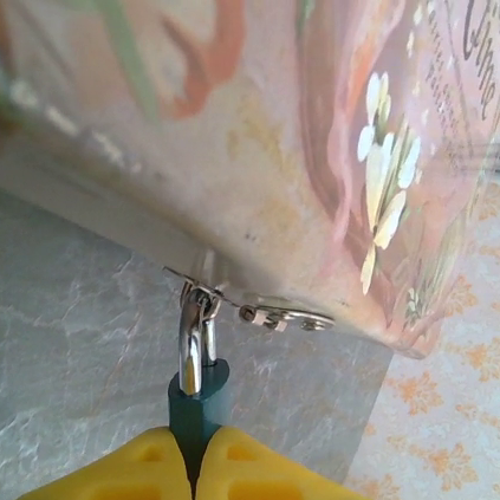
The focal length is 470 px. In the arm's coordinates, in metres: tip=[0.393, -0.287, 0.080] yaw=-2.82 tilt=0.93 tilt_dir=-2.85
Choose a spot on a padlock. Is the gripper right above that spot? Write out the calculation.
Padlock: at (199, 401)
Spot straight below the gripper: (5, 348)
Offset right in the picture ≈ 0.002 m
Offset up in the picture ≈ 0.014 m (measured in the arm's xy plane; from this camera angle, the point appears below the landing spot)
Picture right, in the arm's axes = (cos(yaw), sin(yaw)) = (cos(-2.82), sin(-2.82)) = (-0.949, -0.316)
Picture up, in the arm's axes = (-sin(yaw), cos(yaw)) = (0.316, -0.949)
Move = offset right × picture right + offset up × picture up = 0.002 × (-0.949, -0.316) + 0.014 × (0.316, -0.949) = (0.003, -0.014) m
Goal = tip + move = (0.393, -0.287) + (0.003, -0.014) = (0.396, -0.301) m
Length of the move = √(0.003² + (-0.014)²) = 0.014 m
Lined up (within 0.02 m)? 0.014 < 0.02, so yes
